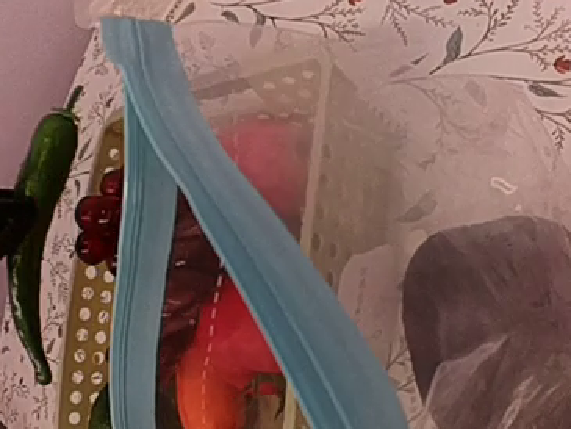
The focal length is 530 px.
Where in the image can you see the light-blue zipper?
(255,274)

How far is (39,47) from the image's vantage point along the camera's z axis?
2.202 feet

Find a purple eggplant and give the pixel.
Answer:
[520, 368]

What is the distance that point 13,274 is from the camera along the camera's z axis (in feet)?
0.95

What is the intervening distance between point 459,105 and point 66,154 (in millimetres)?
233

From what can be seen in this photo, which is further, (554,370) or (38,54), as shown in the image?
(38,54)

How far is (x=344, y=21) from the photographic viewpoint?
0.38 m

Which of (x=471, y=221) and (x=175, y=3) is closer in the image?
(x=471, y=221)

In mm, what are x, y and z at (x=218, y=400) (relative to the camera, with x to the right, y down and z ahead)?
(-34, 88, 244)

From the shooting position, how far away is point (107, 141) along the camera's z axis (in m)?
0.36

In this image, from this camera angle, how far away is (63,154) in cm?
29.6

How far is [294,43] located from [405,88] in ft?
0.39

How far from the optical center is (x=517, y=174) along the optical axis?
0.27 metres

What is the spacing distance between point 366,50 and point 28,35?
1.723 ft

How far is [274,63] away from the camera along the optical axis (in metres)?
0.41

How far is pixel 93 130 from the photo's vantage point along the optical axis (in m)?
0.58

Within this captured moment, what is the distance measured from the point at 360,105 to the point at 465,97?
66 mm

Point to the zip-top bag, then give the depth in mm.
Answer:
(488, 194), 272 mm

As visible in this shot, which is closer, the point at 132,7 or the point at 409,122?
the point at 409,122

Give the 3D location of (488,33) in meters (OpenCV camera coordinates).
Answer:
(0.122, -0.114, 0.301)
